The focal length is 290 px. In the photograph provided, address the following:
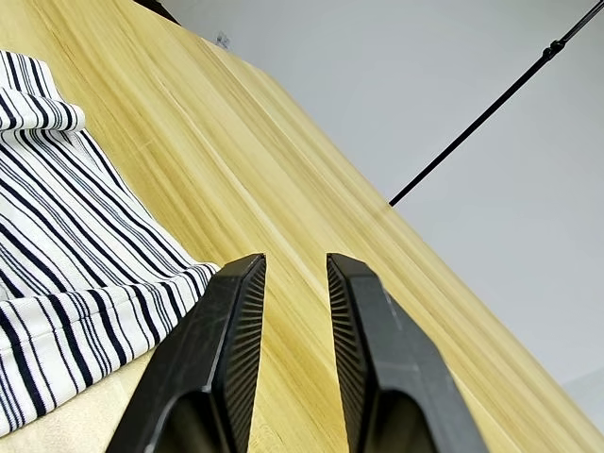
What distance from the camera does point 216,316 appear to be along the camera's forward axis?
0.213ft

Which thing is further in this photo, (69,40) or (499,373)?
(499,373)

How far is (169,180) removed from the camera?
10.63 inches

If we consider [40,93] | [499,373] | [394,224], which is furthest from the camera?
[394,224]

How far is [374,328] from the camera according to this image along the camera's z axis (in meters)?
0.061

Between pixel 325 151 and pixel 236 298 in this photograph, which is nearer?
pixel 236 298

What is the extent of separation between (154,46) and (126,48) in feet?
0.258

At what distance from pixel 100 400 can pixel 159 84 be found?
39.5 centimetres

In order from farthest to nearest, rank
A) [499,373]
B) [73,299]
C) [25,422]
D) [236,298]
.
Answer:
[499,373] → [73,299] → [25,422] → [236,298]

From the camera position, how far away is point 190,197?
0.272 meters

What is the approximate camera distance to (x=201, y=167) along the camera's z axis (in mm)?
319

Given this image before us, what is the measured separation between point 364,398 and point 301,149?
0.581m

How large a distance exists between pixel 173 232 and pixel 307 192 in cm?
26.6

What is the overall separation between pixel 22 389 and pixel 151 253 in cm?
10.3

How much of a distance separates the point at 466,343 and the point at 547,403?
8.70 inches

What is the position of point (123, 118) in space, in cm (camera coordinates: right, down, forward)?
(-17.8, -12.6, 28.9)

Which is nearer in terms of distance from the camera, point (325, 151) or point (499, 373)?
point (499, 373)

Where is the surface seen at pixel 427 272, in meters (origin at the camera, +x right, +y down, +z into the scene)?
(0.257, 0.057, 0.576)

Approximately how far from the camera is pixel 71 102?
0.842 feet

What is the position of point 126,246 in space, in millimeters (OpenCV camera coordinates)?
(-118, 2, 195)

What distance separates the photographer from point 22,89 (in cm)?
22.7

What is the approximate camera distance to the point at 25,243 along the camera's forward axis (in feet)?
0.509

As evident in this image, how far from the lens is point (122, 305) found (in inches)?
6.17
